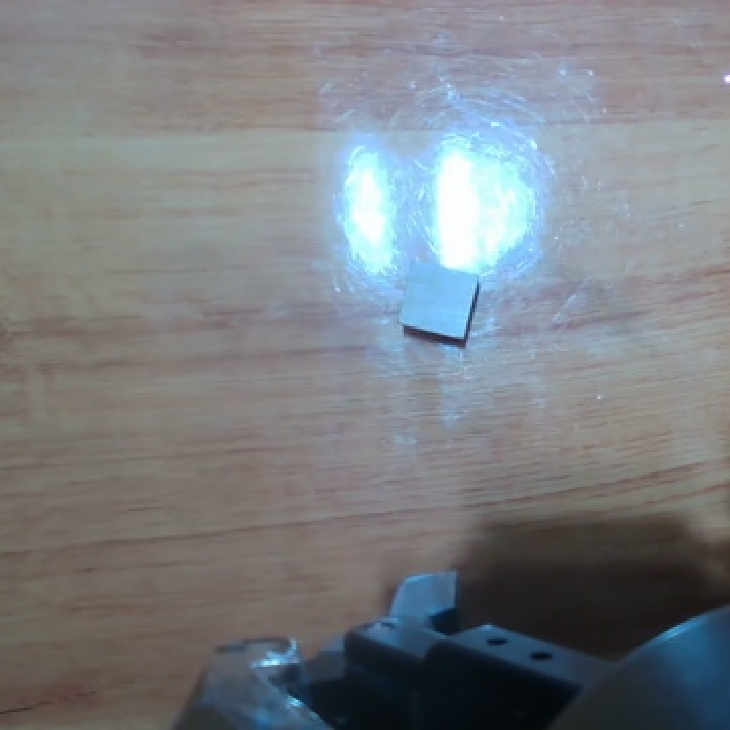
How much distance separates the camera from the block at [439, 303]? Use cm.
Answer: Close to 39.8cm.
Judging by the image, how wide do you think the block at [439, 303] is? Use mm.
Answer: Something like 29mm.
